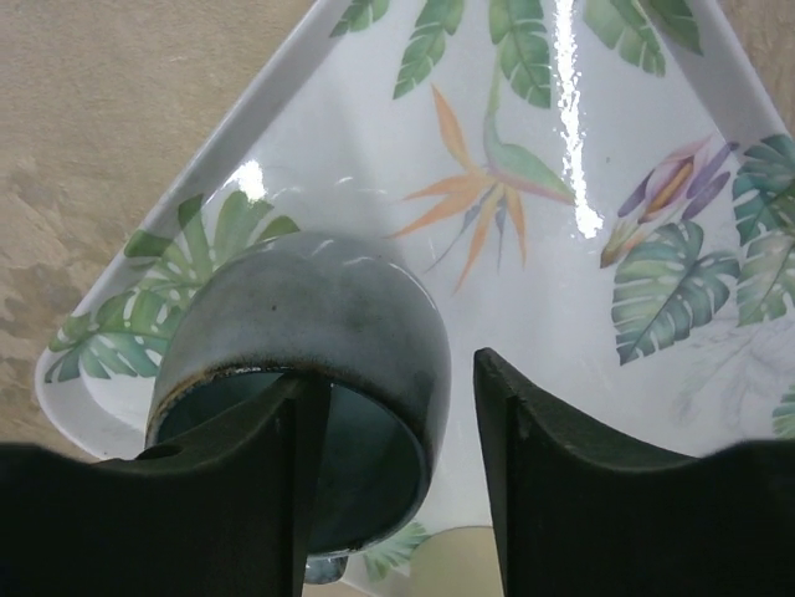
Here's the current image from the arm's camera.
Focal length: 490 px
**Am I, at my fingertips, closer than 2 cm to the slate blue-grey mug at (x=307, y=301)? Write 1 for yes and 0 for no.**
0

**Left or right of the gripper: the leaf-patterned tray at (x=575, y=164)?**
right

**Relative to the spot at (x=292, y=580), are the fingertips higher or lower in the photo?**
higher

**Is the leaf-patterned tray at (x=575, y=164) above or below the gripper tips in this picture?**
above

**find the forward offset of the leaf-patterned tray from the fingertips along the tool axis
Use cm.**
7.2

